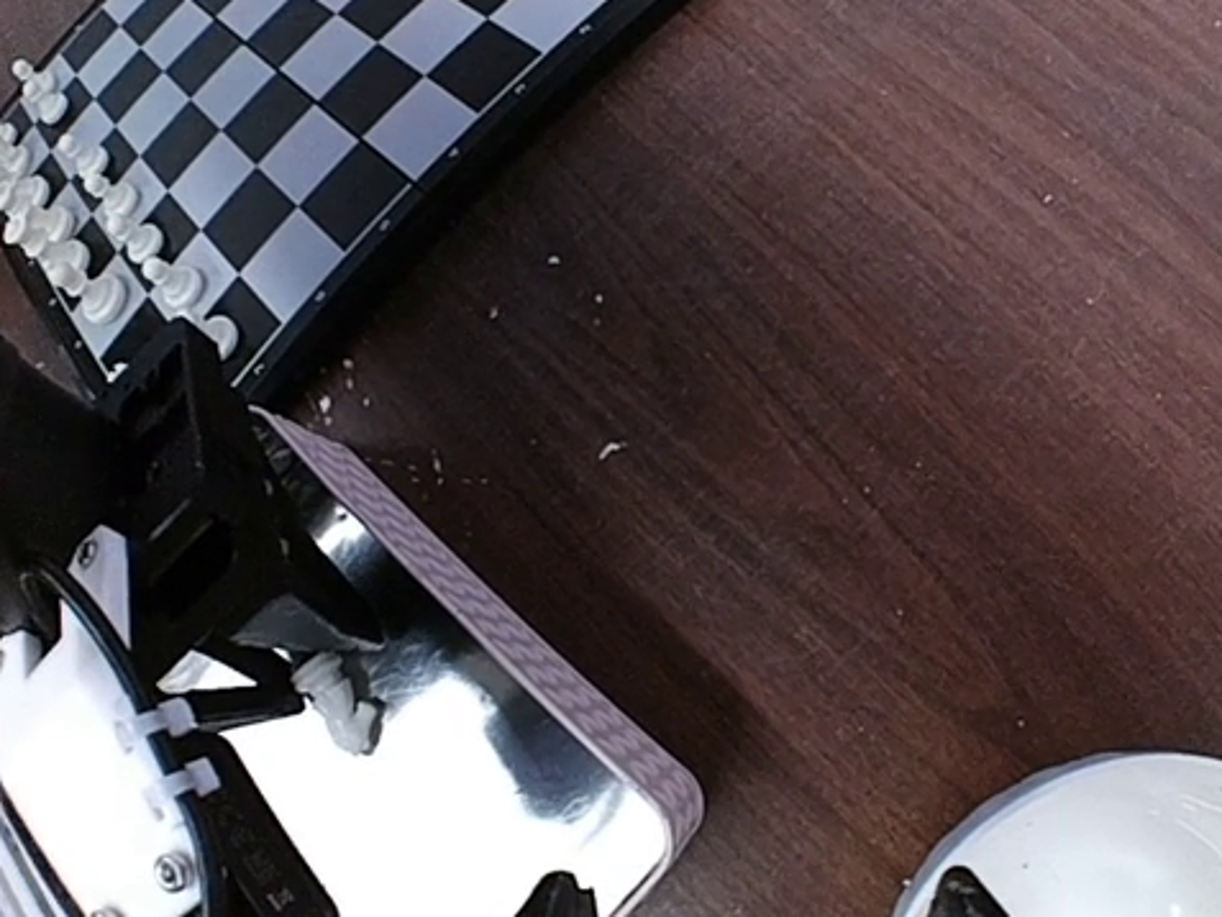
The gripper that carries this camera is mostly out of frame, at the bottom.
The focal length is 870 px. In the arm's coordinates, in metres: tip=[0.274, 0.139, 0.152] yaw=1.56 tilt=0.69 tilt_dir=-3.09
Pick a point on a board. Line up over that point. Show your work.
Board: pixel (339, 42)
Spot straight below the gripper: (785, 784)
Gap right in the picture ≈ -0.161 m
Gap up in the picture ≈ 0.258 m
Picture right, in the arm's axes = (cos(yaw), sin(yaw)) = (cos(1.56), sin(1.56)) = (0.011, 1.000)
Picture up, in the arm's axes = (-sin(yaw), cos(yaw)) = (-1.000, 0.011)
Move = gap right × picture right + gap up × picture up = -0.161 × (0.011, 1.000) + 0.258 × (-1.000, 0.011) = (-0.260, -0.158) m
Target = tip + move = (0.274, 0.139) + (-0.260, -0.158) = (0.014, -0.019) m
Length of the move = √((-0.260)² + (-0.158)²) = 0.304 m
Already lined up (within 0.02 m)? 0.304 ≥ 0.02, so no
